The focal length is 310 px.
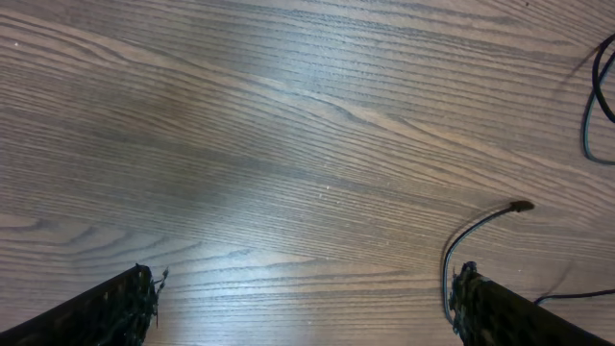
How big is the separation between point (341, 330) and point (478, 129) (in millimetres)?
274

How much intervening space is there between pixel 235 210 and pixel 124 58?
0.157 m

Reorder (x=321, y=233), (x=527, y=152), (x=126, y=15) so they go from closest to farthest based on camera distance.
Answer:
1. (x=126, y=15)
2. (x=321, y=233)
3. (x=527, y=152)

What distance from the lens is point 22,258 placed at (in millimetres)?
273

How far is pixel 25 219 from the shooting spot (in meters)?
0.264

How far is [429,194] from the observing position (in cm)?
33.8

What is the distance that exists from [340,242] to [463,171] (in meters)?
0.155

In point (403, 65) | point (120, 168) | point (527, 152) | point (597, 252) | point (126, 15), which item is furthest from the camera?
point (597, 252)

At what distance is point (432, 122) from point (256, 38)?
188 mm

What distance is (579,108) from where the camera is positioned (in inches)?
13.62

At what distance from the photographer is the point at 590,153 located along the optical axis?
367mm

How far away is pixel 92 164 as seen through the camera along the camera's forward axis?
0.263 meters

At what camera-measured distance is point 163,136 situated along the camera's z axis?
268 millimetres

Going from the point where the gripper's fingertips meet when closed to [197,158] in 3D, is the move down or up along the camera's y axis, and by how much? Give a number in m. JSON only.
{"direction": "up", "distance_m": 0.048}

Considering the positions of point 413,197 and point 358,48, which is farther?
point 413,197

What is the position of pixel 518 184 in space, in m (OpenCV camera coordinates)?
(0.242, 0.012, 0.359)

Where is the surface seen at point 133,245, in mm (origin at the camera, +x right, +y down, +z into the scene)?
(-165, 67, 289)

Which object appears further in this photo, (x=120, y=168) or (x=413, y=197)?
(x=413, y=197)

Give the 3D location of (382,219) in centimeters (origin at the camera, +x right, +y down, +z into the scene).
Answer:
(7.9, 4.9, 33.6)

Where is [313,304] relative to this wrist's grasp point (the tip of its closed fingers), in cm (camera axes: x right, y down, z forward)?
(0.6, 11.3, 25.4)

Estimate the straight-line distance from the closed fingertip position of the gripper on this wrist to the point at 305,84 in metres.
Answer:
0.217

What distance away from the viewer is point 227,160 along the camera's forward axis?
285mm

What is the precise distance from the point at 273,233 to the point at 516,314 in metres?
0.259

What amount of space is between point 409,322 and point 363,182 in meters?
0.201

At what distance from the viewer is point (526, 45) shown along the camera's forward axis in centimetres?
31.2

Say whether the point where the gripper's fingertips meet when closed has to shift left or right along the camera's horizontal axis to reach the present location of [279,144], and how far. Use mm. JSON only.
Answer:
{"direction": "left", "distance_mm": 27}

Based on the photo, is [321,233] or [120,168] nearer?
[120,168]
